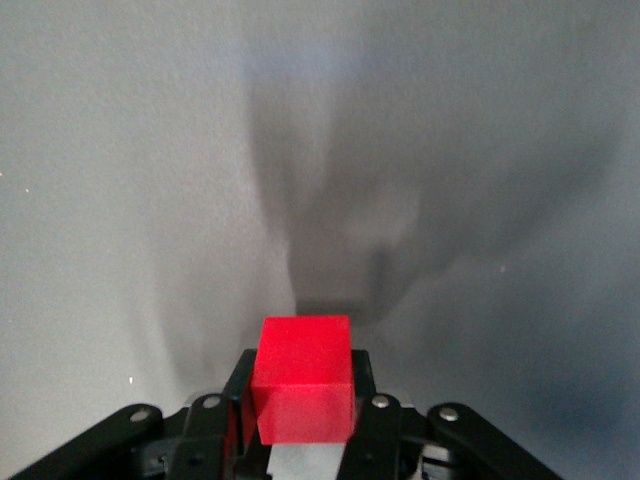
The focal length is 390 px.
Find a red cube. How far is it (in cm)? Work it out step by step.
Location: (303, 394)
Endpoints: (300, 317), (304, 442)
Apparent span = sqrt((304 - 300)^2 + (442 - 317)^2) = 125 px
Real span: about 4.4 cm
Distance from the camera = focal length * real span / apparent span = 390 * 4.4 / 125 = 13.7 cm
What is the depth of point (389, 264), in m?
0.168
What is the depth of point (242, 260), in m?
0.174
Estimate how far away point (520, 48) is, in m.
0.127
